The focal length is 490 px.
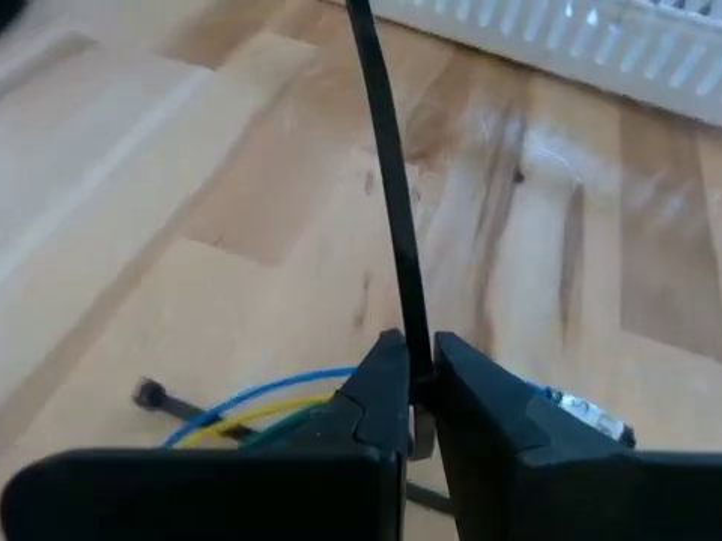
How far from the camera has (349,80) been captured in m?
0.27

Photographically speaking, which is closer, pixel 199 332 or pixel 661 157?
pixel 199 332

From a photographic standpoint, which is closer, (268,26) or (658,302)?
(658,302)

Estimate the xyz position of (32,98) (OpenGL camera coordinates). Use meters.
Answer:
(-0.157, 0.082, -0.231)

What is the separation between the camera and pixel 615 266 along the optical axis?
8.15 inches

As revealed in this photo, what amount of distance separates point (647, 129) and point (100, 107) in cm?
29.0

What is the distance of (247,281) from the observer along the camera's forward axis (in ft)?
0.60

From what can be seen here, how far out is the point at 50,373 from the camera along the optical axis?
0.15 m

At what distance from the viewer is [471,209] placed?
0.22 meters

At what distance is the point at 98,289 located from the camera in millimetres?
172

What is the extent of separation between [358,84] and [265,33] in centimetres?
7.2

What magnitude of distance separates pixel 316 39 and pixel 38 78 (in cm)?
15.1

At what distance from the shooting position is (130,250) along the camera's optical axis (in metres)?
0.18

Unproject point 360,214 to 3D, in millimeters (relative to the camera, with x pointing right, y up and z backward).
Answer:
(0, 24, -210)

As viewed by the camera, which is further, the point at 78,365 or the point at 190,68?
the point at 190,68

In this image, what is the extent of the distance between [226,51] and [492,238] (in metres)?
0.18

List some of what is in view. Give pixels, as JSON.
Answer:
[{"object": "strip", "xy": [388, 196]}]

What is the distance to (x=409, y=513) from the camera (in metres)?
0.14
